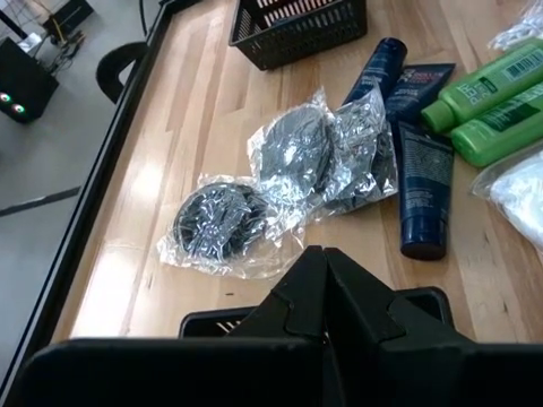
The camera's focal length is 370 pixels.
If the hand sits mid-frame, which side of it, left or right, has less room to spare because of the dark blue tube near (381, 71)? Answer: right
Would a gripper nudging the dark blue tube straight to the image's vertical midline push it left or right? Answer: left
